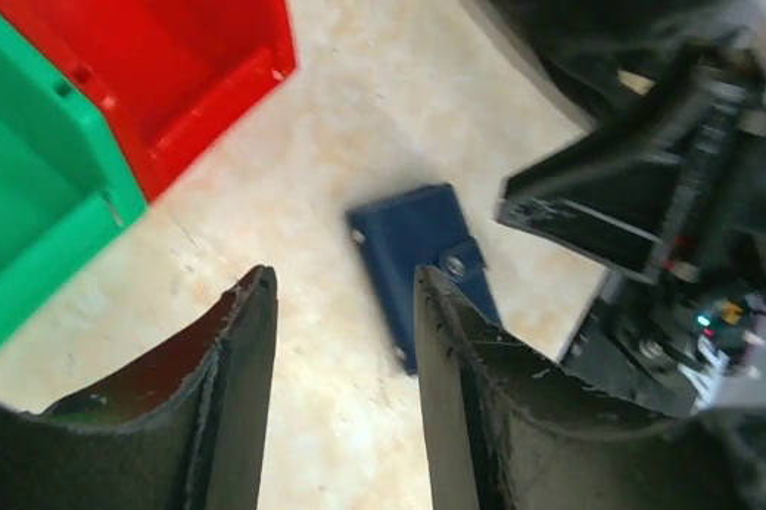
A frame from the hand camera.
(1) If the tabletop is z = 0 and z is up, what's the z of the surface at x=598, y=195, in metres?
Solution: about 0.133 m
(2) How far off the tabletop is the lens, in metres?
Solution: about 0.337 m
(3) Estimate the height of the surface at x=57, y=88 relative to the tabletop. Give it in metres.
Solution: about 0.079 m
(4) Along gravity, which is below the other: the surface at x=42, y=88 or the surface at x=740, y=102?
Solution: the surface at x=42, y=88
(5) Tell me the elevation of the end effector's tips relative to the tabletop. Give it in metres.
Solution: about 0.204 m
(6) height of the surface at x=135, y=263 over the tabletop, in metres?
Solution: about 0.000 m
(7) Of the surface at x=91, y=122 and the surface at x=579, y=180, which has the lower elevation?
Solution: the surface at x=91, y=122
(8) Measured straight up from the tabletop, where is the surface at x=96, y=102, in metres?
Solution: about 0.081 m
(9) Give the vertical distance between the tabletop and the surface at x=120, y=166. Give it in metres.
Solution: about 0.058 m
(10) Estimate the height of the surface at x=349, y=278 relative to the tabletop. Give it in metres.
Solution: about 0.000 m
